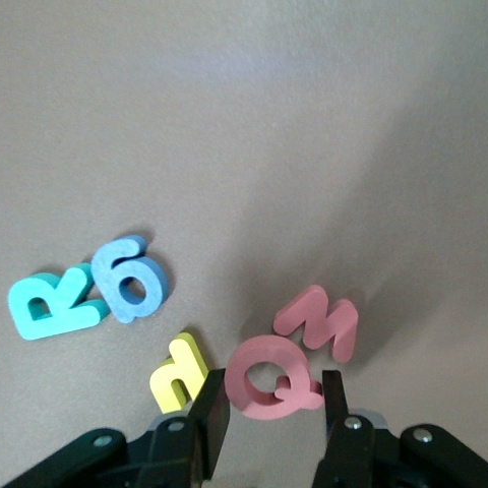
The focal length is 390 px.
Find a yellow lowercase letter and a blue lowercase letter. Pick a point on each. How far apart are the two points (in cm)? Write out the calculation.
Yellow lowercase letter: at (179, 374), depth ≈ 16.3 cm
Blue lowercase letter: at (130, 278), depth ≈ 15.8 cm
Difference across the image ≈ 4.4 cm
Depth difference = 16.3 - 15.8 = 0.5 cm
Distance = √(difference across the image² + depth difference²) = √(4.4² + 0.5²) = 4.4 cm
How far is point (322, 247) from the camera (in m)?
0.162
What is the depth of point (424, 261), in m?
0.165
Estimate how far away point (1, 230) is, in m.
0.157
